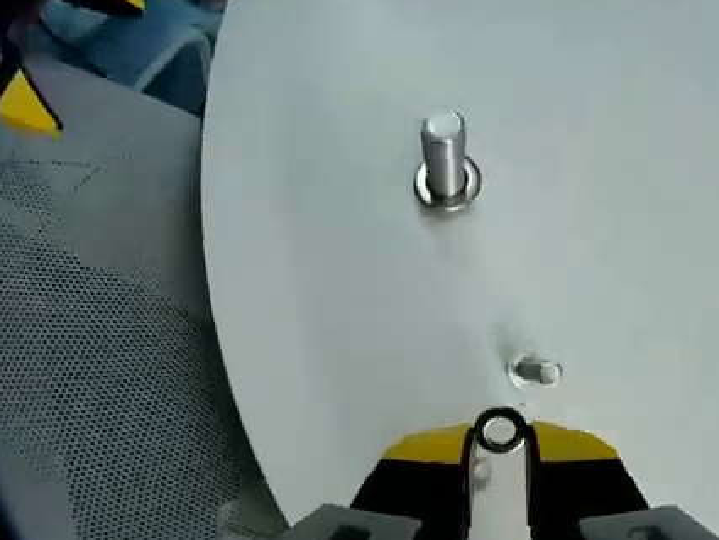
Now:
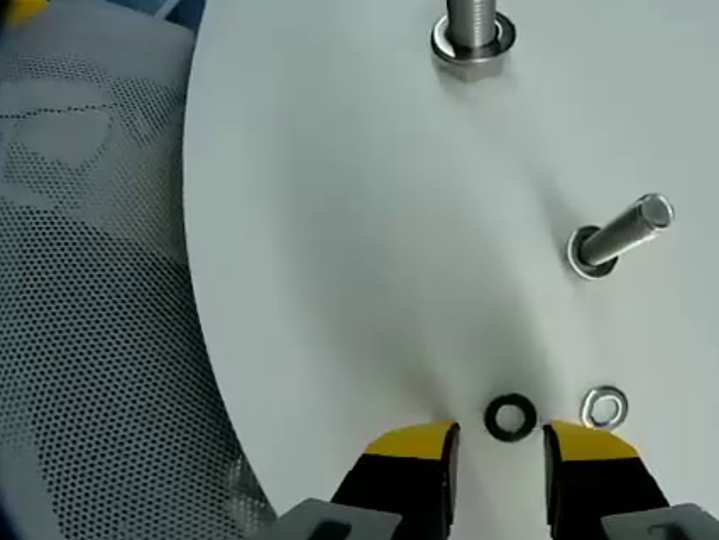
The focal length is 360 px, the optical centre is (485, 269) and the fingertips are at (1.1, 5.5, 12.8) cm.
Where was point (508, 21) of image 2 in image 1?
[476, 167]
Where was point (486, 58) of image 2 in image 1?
[457, 205]
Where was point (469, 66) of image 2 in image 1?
[444, 210]
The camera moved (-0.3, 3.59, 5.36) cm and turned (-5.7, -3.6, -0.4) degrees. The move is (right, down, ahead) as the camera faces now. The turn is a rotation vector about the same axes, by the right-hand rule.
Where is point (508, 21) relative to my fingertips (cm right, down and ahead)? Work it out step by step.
Match in image 1: (476, 167)
Lens distortion: too large to triangulate
Depth ≈ 13.4 cm
Right of the camera ≈ 1.0 cm
Down from the camera ≈ -11.2 cm
From the fingertips = (right, down, depth) - fingertips = (1.0, -11.2, 13.4) - (1.1, 5.5, 12.8) = (-0.1, -16.7, 0.6) cm
If I closed now, would that point be between the fingertips? no
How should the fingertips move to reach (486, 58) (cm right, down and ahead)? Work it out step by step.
Match in image 1: (457, 205)
Lens distortion: too large to triangulate
Depth ≈ 13.3 cm
Right of the camera ≈ 0.1 cm
Down from the camera ≈ -8.9 cm
From the fingertips = (right, down, depth) - fingertips = (0.1, -8.9, 13.3) - (1.1, 5.5, 12.8) = (-1.0, -14.4, 0.5) cm
If I closed now, would that point be between the fingertips? no
